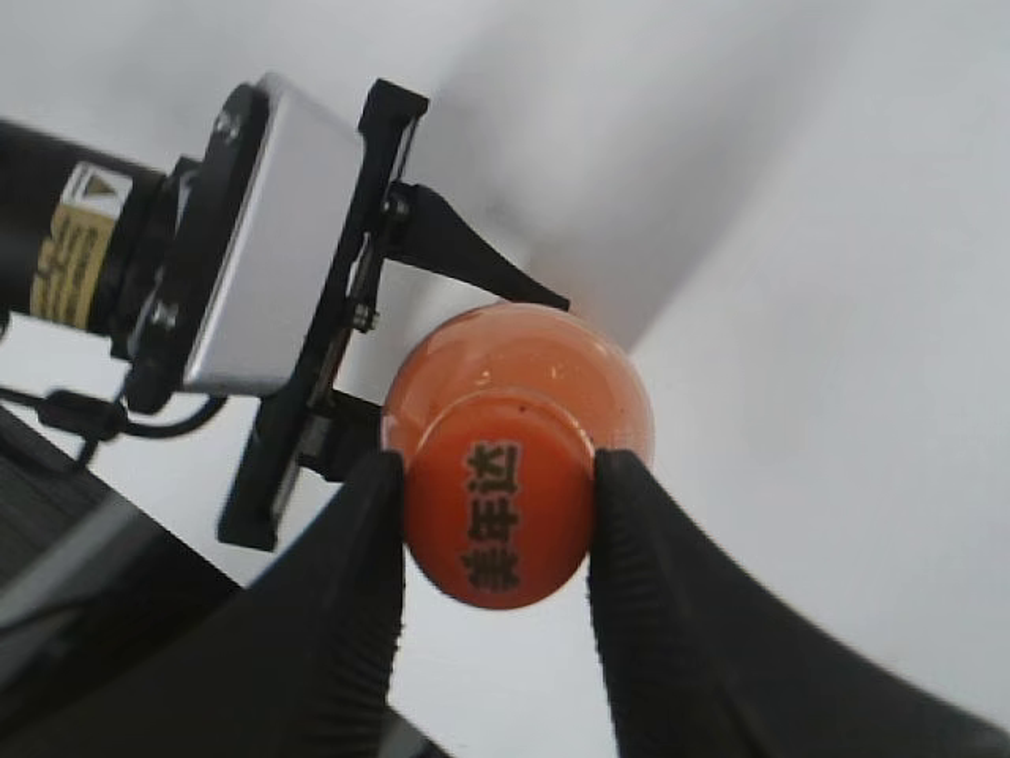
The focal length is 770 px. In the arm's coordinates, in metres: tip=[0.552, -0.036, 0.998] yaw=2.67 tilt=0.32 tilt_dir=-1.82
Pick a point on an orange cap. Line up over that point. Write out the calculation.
Orange cap: at (497, 502)
Going straight down, the gripper lands at: (501, 512)
Gap right in the image ≈ 0.001 m
Gap up in the image ≈ 0.005 m
Image right, in the arm's axes = (cos(yaw), sin(yaw)) = (cos(2.67), sin(2.67)) = (-0.891, 0.454)
Image up, in the arm's axes = (-sin(yaw), cos(yaw)) = (-0.454, -0.891)
Move = gap right × image right + gap up × image up = 0.001 × (-0.891, 0.454) + 0.005 × (-0.454, -0.891) = (-0.003, -0.004) m
Goal = tip + move = (0.552, -0.036) + (-0.003, -0.004) = (0.549, -0.040) m
Distance to move = √((-0.003)² + (-0.004)²) = 0.005 m
Lined up before moving (within 0.02 m)? 0.005 < 0.02, so yes
